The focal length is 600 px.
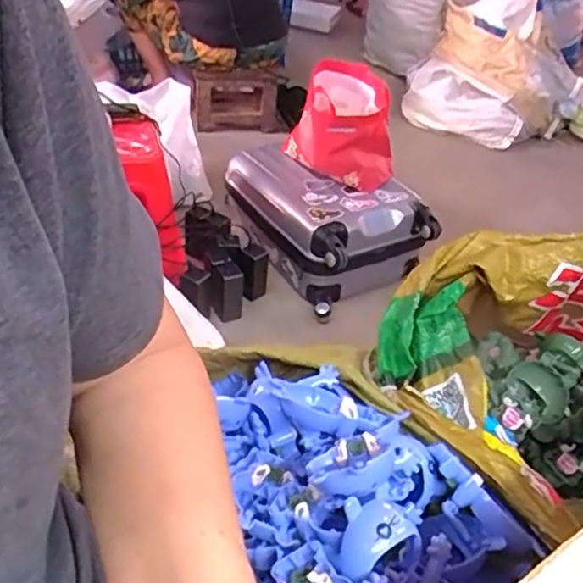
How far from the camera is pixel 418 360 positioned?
0.551 m

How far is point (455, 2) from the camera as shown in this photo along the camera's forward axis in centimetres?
243.8

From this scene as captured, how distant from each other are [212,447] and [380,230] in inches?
43.99

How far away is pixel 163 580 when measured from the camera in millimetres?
247

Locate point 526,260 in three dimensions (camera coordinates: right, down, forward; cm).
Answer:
(22.7, -3.0, 58.1)

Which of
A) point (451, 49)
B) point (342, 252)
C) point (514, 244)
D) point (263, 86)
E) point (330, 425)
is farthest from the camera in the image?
point (451, 49)

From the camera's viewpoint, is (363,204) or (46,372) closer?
(46,372)

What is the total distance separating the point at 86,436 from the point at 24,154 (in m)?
0.162

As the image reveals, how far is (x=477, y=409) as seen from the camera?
20.63 inches

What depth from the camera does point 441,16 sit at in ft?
8.316

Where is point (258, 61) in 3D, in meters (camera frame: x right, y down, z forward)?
(-0.115, -0.787, 2.058)

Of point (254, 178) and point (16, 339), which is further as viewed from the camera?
point (254, 178)

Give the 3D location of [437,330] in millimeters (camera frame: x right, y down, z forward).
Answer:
(137, 37, 563)

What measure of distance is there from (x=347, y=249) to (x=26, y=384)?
45.19 inches

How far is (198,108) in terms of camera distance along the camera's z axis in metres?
2.110

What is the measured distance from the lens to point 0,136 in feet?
0.656

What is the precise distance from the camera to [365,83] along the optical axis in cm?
152.7

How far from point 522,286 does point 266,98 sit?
64.93 inches

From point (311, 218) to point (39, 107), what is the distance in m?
1.185

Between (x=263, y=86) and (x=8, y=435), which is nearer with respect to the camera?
(x=8, y=435)

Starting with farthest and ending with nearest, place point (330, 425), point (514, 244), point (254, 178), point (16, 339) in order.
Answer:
point (254, 178)
point (514, 244)
point (330, 425)
point (16, 339)

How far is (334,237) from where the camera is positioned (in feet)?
4.380

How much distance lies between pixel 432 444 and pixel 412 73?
239.8cm
